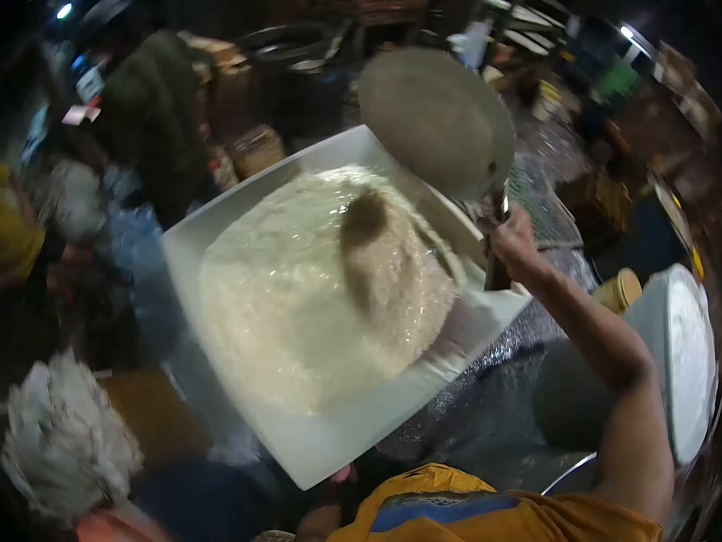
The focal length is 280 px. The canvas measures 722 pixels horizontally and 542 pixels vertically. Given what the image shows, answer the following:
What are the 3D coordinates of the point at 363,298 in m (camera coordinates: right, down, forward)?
(0.004, 0.050, 0.514)

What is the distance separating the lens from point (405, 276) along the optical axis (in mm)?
542

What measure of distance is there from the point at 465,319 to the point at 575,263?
2.097 meters

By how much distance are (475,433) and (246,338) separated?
1382mm

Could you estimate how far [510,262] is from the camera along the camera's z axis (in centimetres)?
33.1

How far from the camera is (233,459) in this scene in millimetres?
1104

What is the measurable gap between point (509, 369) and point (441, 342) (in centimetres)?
129.4

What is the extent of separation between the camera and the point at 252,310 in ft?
1.616

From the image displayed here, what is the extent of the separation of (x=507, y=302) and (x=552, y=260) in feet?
6.124

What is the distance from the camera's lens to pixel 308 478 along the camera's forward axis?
1.113 ft

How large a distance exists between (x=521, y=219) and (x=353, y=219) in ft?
1.069

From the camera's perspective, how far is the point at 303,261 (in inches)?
20.80

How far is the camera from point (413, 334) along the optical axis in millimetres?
500

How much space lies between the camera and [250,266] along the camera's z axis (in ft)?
1.709

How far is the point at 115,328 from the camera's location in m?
1.297

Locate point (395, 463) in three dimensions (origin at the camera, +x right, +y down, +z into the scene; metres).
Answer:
(0.156, 0.949, 1.126)

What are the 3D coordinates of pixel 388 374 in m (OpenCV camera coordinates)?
(0.047, 0.183, 0.467)

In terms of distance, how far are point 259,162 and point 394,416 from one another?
161.6cm
